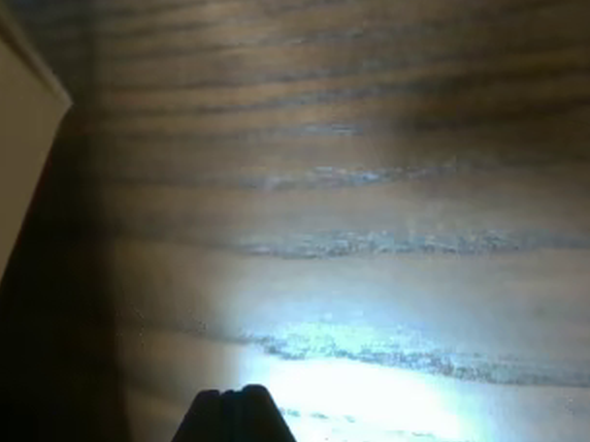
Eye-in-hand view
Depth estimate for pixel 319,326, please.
The estimated depth of pixel 319,326 from the camera is 15.5 cm.
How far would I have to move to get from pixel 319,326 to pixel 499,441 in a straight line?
The direct distance between pixel 319,326 and pixel 499,441 works out to 4.7 cm.
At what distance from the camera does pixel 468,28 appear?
In this image, the depth of pixel 468,28 is roughly 13.3 cm.
